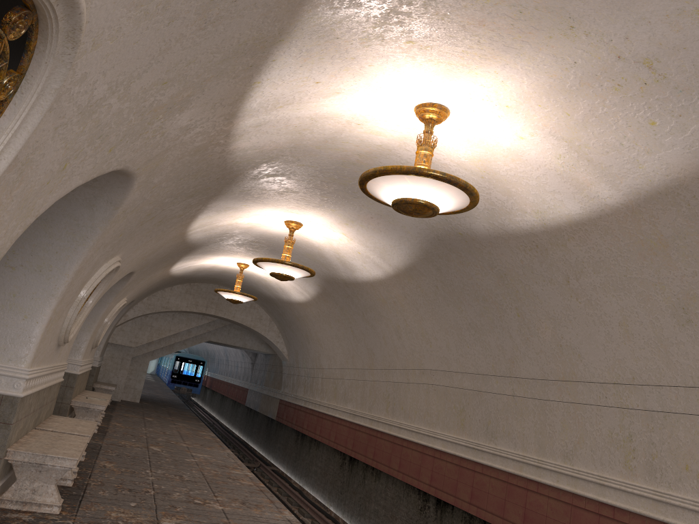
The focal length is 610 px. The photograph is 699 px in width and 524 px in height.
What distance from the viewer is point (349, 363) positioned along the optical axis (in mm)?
13638

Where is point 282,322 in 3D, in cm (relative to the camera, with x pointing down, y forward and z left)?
(180, 1801, 198)

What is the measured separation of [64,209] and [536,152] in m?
4.11

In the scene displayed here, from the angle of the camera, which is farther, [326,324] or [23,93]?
[326,324]

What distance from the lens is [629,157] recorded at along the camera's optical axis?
15.4 ft

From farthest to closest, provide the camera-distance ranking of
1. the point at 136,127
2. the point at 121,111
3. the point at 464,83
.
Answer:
the point at 464,83
the point at 136,127
the point at 121,111

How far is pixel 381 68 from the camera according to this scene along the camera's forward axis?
4485 mm

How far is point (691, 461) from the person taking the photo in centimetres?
525

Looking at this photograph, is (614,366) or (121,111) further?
(614,366)

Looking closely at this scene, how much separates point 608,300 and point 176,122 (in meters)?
4.32

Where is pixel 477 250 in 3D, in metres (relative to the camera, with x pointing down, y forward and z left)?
(-0.14, 7.31, -1.55)

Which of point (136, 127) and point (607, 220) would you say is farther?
point (607, 220)

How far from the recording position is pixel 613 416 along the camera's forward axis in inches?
242

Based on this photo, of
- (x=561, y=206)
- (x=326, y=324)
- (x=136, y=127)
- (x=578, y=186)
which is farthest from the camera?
(x=326, y=324)

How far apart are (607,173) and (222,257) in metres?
9.86

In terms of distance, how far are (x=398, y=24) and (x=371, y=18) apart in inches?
9.3

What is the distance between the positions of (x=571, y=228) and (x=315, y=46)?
3.19 meters

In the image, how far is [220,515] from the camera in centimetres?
666

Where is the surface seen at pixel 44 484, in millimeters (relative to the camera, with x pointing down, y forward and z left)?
(2046, 5574, 2813)

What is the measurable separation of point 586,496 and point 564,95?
4.18 meters

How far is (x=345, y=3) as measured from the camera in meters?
3.47

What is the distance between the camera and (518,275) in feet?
22.9

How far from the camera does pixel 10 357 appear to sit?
5.48m
